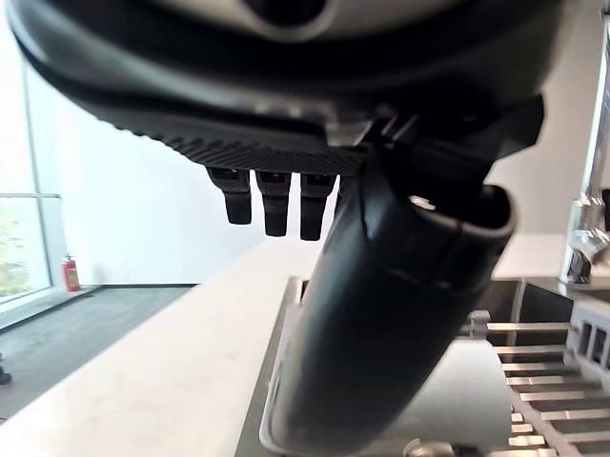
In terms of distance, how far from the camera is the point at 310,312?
0.070 meters

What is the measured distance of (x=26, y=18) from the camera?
0.041 m

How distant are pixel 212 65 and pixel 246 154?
0.032m

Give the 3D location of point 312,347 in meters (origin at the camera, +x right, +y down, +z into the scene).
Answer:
(-0.001, 0.026, 0.069)

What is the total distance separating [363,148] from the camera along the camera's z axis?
0.063m

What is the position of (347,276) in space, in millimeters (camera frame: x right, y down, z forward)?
(6, 8, 58)

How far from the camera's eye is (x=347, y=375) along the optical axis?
0.066m

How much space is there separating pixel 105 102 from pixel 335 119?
4.2cm

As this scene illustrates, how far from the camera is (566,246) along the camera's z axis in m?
0.479

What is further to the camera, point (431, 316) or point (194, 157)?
point (194, 157)

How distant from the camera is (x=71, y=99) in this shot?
0.170 ft

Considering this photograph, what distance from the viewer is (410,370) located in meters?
0.063

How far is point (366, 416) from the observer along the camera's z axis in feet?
0.233

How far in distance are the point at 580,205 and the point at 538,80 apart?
53.9cm

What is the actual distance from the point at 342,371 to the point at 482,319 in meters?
0.385

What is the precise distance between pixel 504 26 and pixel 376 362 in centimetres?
6.2

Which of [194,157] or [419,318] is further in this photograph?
[194,157]

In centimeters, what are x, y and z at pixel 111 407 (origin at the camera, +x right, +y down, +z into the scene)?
(-15.0, 12.3, 20.9)

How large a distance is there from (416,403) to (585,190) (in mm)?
449

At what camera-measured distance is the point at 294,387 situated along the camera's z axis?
0.078 metres
